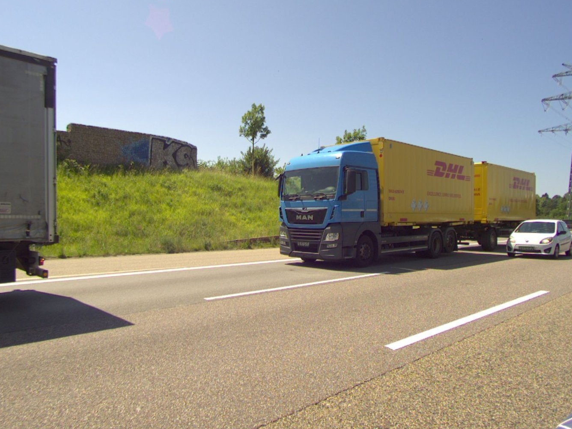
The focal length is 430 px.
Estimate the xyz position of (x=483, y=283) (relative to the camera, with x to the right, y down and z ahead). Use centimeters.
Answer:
(436, 149, 1016)

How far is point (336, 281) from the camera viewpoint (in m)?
10.0

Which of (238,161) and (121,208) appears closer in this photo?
(121,208)

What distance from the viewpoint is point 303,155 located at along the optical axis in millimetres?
13700

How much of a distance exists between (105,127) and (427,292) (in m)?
22.2

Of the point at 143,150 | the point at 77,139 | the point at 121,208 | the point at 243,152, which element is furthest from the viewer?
the point at 243,152

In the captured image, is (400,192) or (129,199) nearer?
(400,192)

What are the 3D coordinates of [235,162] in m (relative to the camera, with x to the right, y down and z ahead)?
(-5.17, -5.09, 42.47)

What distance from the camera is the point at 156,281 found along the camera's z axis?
9.39 meters

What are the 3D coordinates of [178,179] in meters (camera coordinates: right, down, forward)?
(-6.84, -2.14, 26.31)

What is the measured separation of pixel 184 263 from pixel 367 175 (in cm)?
619

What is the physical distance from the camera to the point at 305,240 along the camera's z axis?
13.2 m

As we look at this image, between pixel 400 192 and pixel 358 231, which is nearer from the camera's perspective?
pixel 358 231

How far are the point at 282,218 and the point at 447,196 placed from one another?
7150mm

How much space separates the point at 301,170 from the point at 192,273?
4.86m

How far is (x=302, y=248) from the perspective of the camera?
44.2 feet

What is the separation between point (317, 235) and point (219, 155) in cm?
3130

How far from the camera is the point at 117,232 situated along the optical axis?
62.8 feet

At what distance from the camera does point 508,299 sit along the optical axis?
8332mm

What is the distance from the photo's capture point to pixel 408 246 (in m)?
15.0

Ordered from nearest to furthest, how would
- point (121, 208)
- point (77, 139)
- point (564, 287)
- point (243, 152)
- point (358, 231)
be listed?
point (564, 287)
point (358, 231)
point (121, 208)
point (77, 139)
point (243, 152)

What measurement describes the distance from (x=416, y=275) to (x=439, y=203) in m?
6.20

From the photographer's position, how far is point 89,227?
18867mm
